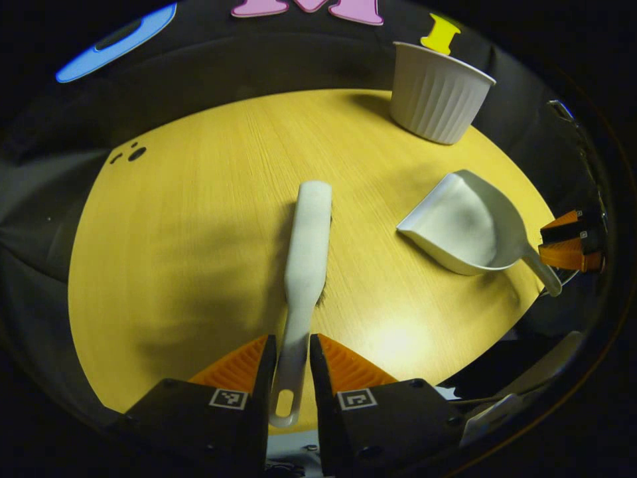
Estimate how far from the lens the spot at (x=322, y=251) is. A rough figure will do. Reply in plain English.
The spot at (x=322, y=251) sits 7in from the camera.
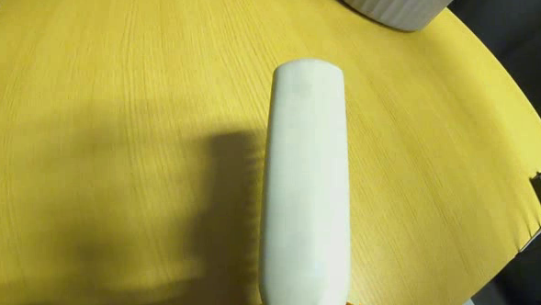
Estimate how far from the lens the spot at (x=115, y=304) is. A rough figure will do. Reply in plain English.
The spot at (x=115, y=304) sits 6in from the camera.
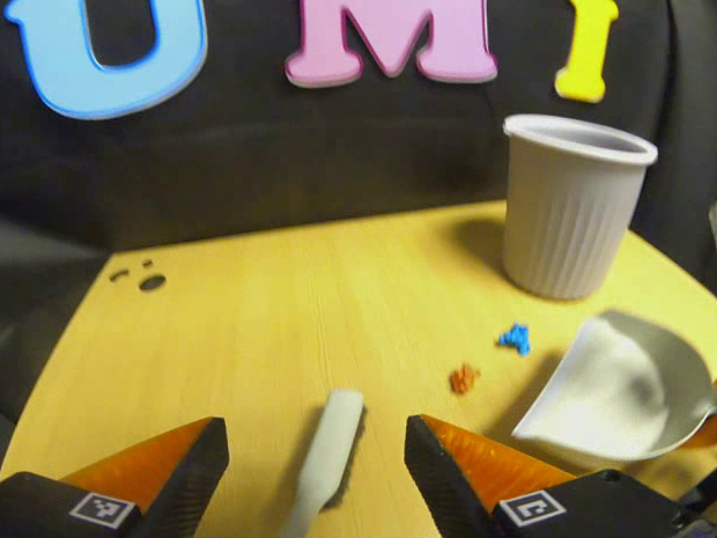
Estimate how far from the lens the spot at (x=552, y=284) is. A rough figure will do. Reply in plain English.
The spot at (x=552, y=284) sits 19in from the camera.
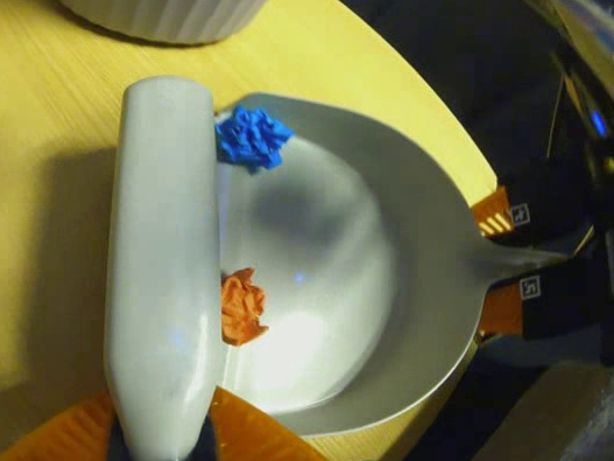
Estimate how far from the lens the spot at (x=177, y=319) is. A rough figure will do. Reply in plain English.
The spot at (x=177, y=319) sits 4in from the camera.
